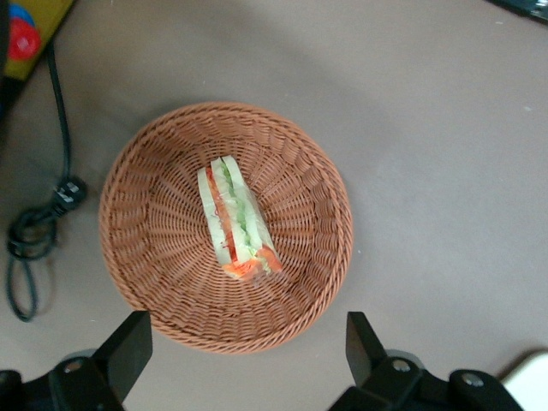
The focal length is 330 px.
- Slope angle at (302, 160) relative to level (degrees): 62
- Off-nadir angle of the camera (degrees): 10
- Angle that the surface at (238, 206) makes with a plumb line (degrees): 36
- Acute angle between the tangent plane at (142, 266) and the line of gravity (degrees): 32
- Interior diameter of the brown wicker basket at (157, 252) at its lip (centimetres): 27.2
